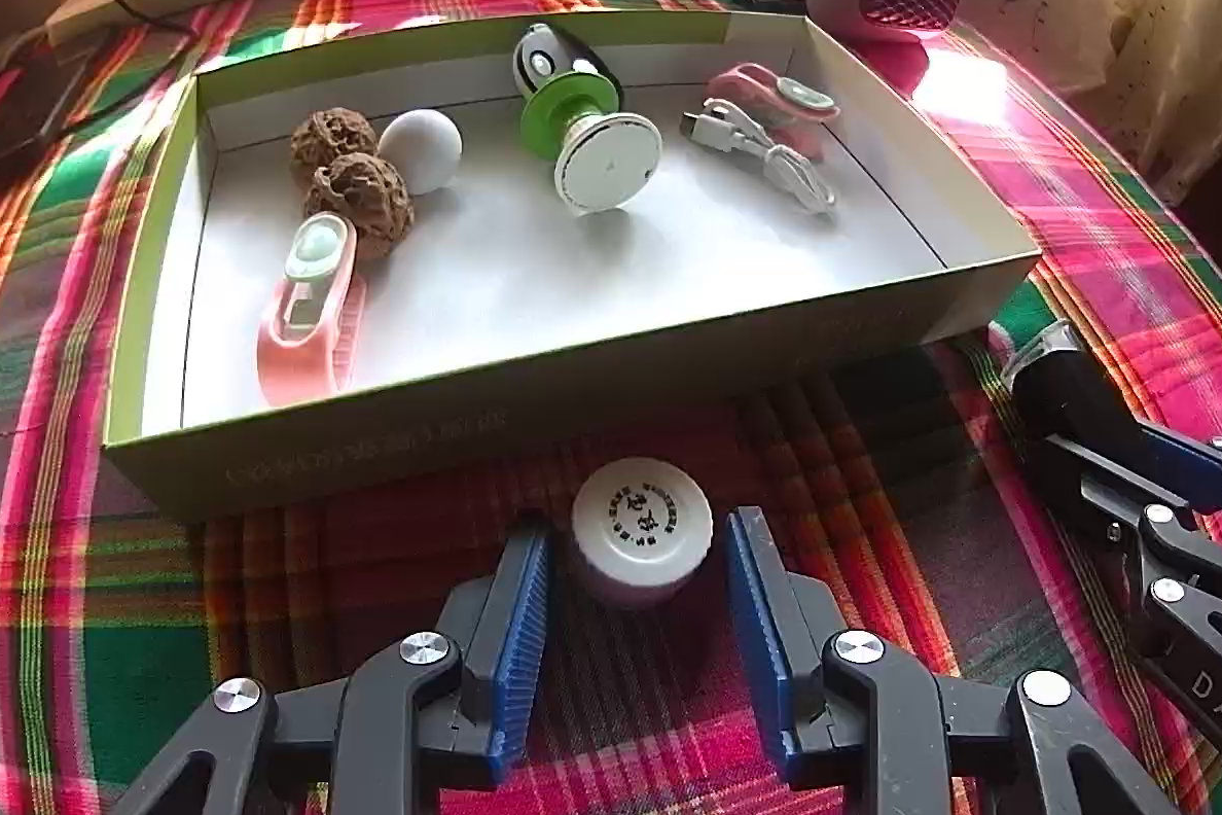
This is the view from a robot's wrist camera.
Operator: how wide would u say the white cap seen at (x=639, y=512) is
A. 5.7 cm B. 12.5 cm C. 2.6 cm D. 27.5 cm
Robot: C
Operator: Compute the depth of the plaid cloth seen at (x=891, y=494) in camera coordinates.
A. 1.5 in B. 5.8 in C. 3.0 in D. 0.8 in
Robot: B
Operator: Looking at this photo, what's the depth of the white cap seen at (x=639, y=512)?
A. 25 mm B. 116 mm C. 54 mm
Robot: B
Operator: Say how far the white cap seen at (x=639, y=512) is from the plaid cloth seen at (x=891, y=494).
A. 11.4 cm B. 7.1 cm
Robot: B
